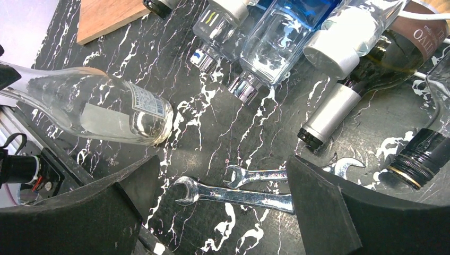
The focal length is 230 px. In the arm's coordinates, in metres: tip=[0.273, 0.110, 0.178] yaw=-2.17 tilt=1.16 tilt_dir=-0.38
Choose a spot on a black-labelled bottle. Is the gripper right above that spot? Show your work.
Black-labelled bottle: pixel (417, 163)
Spot straight below the gripper: (280, 172)
Gap right in the picture ≈ 0.128 m
Gap up in the picture ≈ 0.000 m
Picture right, in the arm's axes = (cos(yaw), sin(yaw)) = (cos(-2.17), sin(-2.17)) = (-0.564, -0.826)
Picture up, in the arm's axes = (-sin(yaw), cos(yaw)) = (0.826, -0.564)
Move = gap right · picture right + gap up · picture up = 0.128 · (-0.564, -0.826) + 0.000 · (0.826, -0.564) = (-0.072, -0.106) m
Target = tip + move = (0.273, 0.110) + (-0.072, -0.106) = (0.201, 0.004) m
Length of the move = √((-0.072)² + (-0.106)²) = 0.128 m
Lined up (within 0.02 m)? 0.128 ≥ 0.02, so no
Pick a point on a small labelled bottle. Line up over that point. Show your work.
Small labelled bottle: pixel (293, 18)
Spot straight below the gripper: (280, 172)
Gap right in the picture ≈ 0.041 m
Gap up in the picture ≈ 0.159 m
Picture right, in the arm's axes = (cos(yaw), sin(yaw)) = (cos(-2.17), sin(-2.17)) = (-0.564, -0.826)
Picture up, in the arm's axes = (-sin(yaw), cos(yaw)) = (0.826, -0.564)
Move = gap right · picture right + gap up · picture up = 0.041 · (-0.564, -0.826) + 0.159 · (0.826, -0.564) = (0.108, -0.124) m
Target = tip + move = (0.273, 0.110) + (0.108, -0.124) = (0.381, -0.014) m
Length of the move = √(0.108² + (-0.124)²) = 0.164 m
Lined up before the move (within 0.02 m)? 0.164 ≥ 0.02, so no
